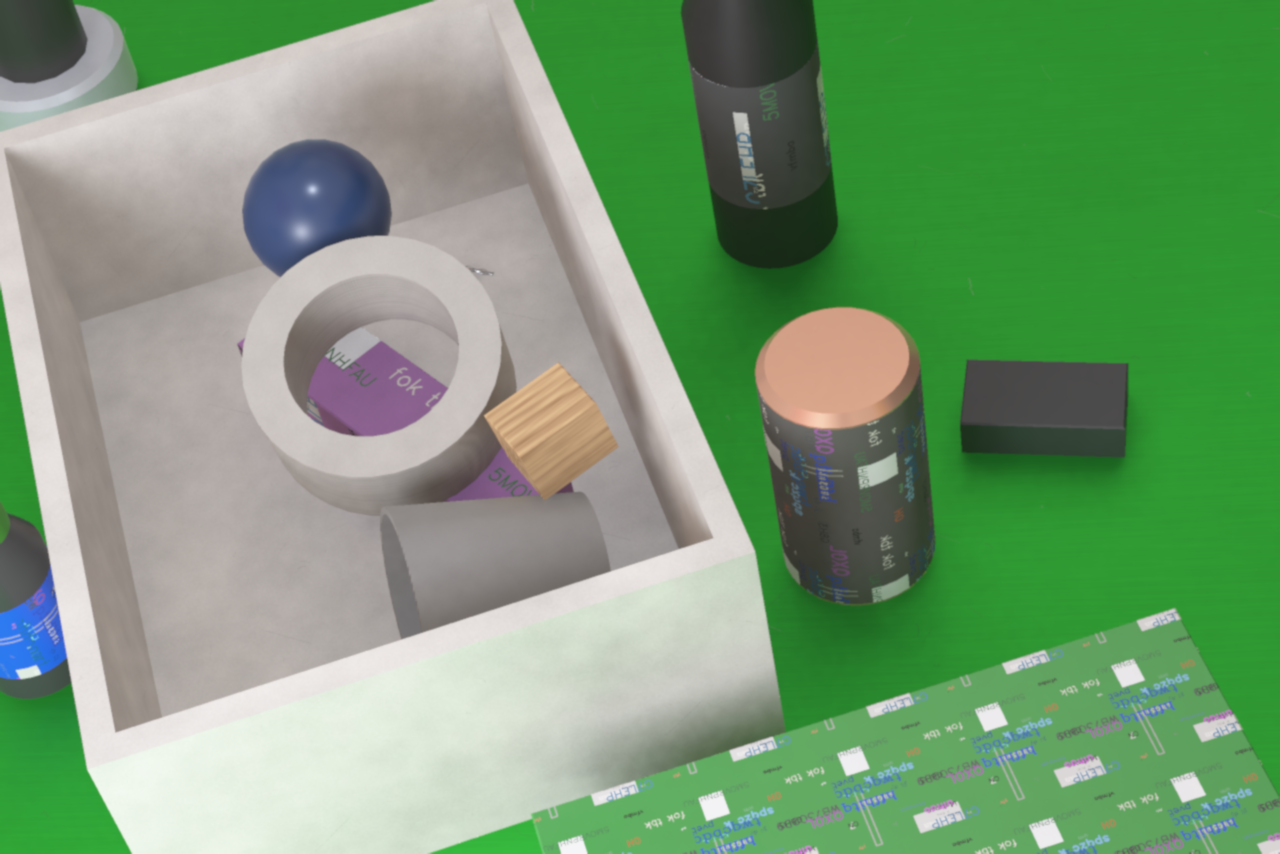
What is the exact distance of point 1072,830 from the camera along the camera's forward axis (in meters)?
0.93

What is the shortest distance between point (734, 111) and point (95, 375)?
1.121 ft

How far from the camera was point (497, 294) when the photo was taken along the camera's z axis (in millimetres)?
1238

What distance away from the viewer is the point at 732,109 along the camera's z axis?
3.787 feet

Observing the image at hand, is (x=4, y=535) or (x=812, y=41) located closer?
(x=4, y=535)

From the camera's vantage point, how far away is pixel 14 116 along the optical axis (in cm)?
134.3

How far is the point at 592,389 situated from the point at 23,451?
0.907 feet

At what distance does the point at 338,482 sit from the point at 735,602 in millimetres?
196

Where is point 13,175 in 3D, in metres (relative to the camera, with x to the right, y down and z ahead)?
(-0.292, -0.117, 1.184)

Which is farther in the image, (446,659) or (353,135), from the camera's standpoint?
(353,135)

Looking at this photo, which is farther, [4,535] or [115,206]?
[115,206]

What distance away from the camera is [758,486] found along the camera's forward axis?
3.728 feet

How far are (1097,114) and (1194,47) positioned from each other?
0.226 ft

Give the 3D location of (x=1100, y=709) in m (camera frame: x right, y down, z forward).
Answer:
(0.175, 0.107, 0.965)

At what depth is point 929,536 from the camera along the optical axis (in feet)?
3.53

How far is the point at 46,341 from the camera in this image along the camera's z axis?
43.68 inches

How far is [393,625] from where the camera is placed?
3.638 ft
